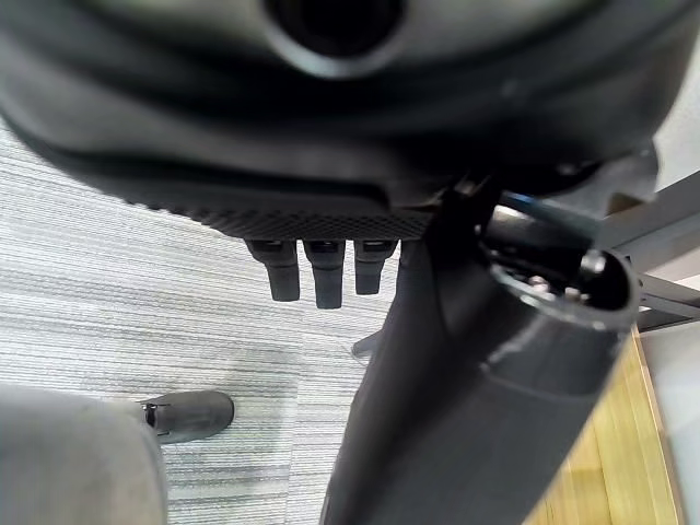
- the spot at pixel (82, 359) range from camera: 0.473 m
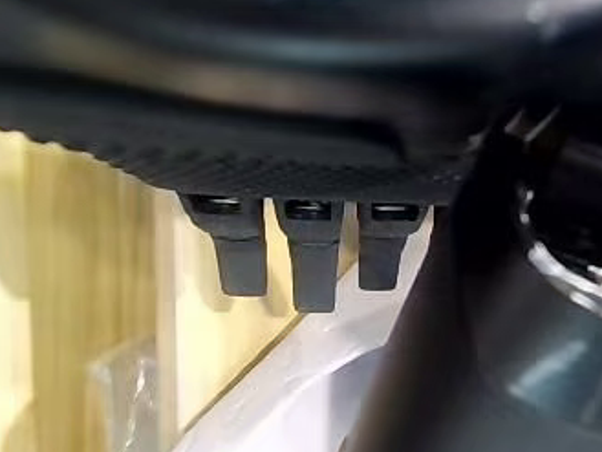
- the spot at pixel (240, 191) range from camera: 0.098 m
